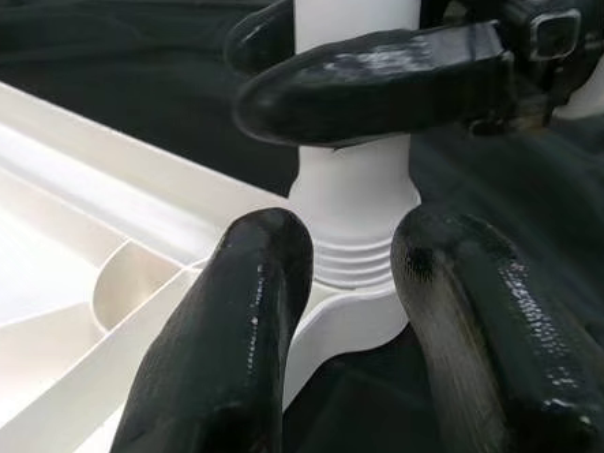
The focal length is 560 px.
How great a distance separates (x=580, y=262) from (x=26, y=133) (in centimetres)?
32.3

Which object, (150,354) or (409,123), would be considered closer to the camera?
(150,354)

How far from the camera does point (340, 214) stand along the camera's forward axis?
0.651 feet

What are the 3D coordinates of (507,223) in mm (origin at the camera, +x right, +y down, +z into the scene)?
(115, -2, 311)

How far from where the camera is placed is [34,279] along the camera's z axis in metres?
0.256

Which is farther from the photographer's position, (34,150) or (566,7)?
(34,150)

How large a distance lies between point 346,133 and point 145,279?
123 mm

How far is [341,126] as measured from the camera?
0.134 meters

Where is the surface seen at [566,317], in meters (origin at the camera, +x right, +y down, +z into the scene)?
(0.031, 0.011, 0.066)

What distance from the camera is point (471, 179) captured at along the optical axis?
0.337 metres

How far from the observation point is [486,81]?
138mm

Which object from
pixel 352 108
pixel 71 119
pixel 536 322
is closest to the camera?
pixel 536 322

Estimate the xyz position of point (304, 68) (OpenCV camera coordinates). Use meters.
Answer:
(0.001, -0.038, 0.131)

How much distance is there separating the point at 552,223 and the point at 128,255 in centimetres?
22.8

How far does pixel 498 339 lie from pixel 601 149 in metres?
0.347

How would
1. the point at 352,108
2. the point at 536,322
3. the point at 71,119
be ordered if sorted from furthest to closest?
the point at 71,119
the point at 352,108
the point at 536,322

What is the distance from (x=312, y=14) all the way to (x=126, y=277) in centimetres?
12.8

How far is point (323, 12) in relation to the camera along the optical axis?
0.507 feet

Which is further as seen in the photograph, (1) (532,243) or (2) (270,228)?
(1) (532,243)

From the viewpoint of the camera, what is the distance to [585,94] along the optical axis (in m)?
0.160

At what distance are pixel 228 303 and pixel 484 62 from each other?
10.0 centimetres

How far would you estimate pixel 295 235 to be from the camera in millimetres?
86

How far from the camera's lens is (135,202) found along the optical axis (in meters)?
0.273
